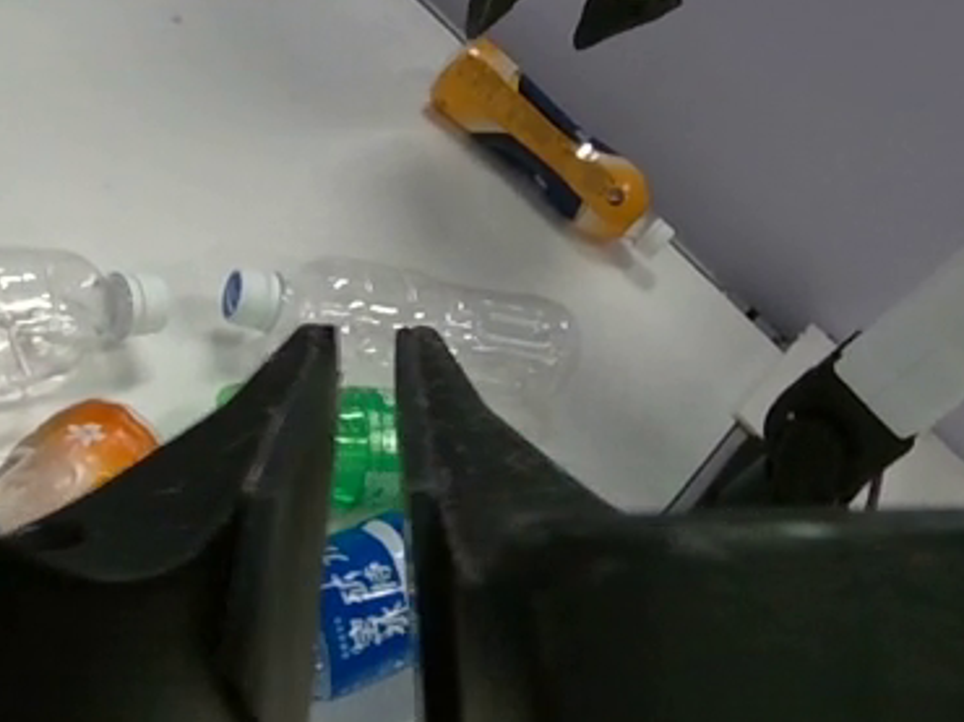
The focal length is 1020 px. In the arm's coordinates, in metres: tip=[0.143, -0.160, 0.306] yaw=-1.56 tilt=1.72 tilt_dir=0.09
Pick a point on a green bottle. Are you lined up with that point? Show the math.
Green bottle: at (363, 452)
Spot straight below the gripper: below the picture
Gap right in the picture ≈ 0.118 m
Gap up in the picture ≈ 0.186 m
Picture right, in the arm's axes = (cos(yaw), sin(yaw)) = (cos(-1.56), sin(-1.56)) = (0.011, -1.000)
Picture up, in the arm's axes = (-sin(yaw), cos(yaw)) = (1.000, 0.011)
Move = gap right × picture right + gap up × picture up = 0.118 × (0.011, -1.000) + 0.186 × (1.000, 0.011) = (0.187, -0.116) m
Goal = tip + move = (0.143, -0.160) + (0.187, -0.116) = (0.330, -0.276) m
Distance to move = √(0.187² + (-0.116)²) = 0.220 m
Lined up (within 0.02 m)? 0.220 ≥ 0.02, so no
